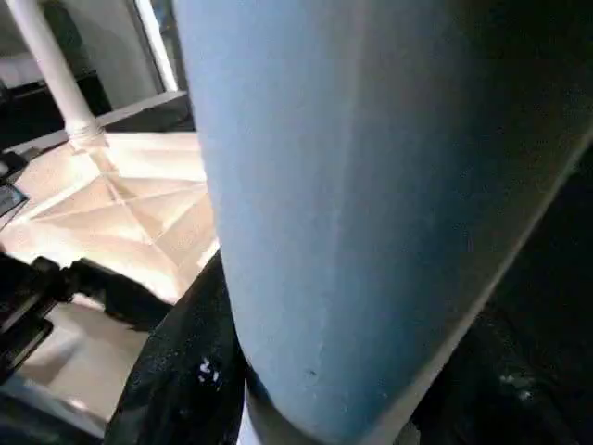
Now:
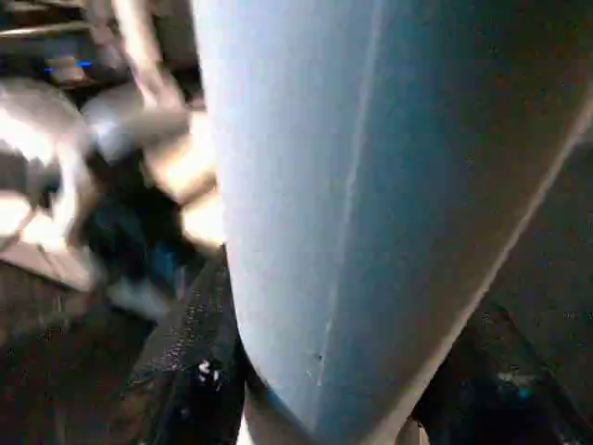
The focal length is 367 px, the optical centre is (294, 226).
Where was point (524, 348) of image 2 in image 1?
on the gripper
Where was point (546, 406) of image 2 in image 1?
on the gripper
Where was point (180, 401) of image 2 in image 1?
on the gripper
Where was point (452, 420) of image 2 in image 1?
on the gripper
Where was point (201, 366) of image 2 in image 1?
on the gripper
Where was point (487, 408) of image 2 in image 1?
on the gripper
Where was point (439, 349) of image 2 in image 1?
on the gripper
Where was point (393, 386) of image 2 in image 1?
on the gripper
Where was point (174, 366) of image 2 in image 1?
on the gripper
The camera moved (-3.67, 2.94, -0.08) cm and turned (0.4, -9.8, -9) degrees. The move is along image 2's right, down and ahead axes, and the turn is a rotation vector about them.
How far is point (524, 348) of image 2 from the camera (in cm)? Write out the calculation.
Match in image 1: it moves with the camera, so can't triangulate
Depth ≈ 7.2 cm
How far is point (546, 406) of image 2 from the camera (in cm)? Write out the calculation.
Match in image 1: it moves with the camera, so can't triangulate
Depth ≈ 6.1 cm
